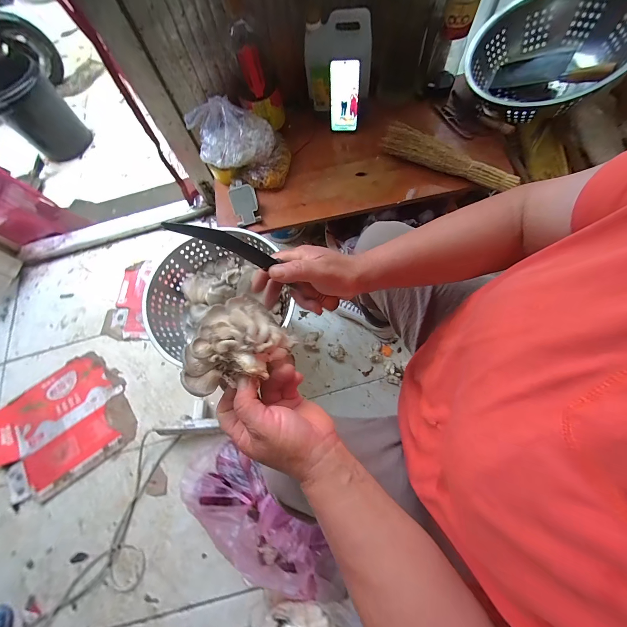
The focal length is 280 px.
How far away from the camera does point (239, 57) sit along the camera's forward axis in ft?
2.06

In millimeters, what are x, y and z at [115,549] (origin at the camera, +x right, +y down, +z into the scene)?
(-524, 625, 730)

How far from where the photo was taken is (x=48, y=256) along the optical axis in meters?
1.07

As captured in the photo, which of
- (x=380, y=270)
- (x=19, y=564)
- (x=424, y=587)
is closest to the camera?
(x=424, y=587)

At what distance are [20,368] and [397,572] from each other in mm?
1279

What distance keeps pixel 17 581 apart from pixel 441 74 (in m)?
1.80

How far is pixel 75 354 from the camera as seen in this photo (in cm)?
93.7

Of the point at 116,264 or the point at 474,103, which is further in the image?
the point at 116,264

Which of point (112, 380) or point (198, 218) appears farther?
point (198, 218)

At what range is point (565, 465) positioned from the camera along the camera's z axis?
0.557 ft

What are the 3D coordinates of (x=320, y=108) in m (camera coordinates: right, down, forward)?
(0.021, -0.573, 0.769)

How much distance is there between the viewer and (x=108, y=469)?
802mm

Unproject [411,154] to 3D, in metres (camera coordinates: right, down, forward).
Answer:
(0.252, -0.410, 0.708)

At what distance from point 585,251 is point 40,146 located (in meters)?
2.30

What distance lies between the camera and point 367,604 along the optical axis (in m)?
0.21

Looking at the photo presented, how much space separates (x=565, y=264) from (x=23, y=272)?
1595mm

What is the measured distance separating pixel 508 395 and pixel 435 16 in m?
0.90

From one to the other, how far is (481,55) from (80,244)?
4.880 feet

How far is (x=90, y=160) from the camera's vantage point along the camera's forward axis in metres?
1.60

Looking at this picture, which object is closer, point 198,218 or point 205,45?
point 205,45

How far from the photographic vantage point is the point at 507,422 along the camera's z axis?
0.20 m

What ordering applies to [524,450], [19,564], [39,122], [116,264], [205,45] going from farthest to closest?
[39,122] → [116,264] → [19,564] → [205,45] → [524,450]

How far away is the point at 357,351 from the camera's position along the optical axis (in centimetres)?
86.0
